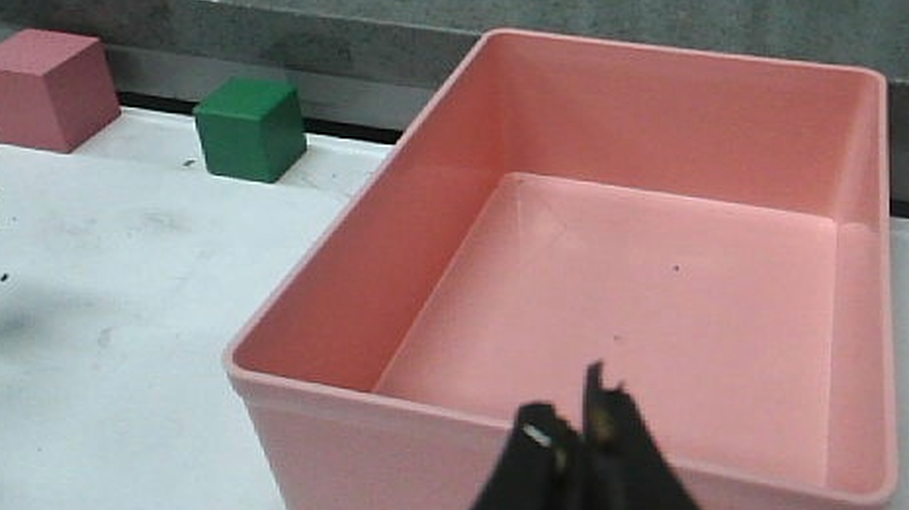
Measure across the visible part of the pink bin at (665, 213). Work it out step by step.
Physical size ≈ 23.7 cm
Opposite edges: (302, 262), (891, 355)
Size in pixels = √((891 − 302)² + (355 − 262)²) = 596 px
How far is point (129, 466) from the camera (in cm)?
44.3
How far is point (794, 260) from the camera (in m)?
0.569
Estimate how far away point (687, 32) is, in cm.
62.1
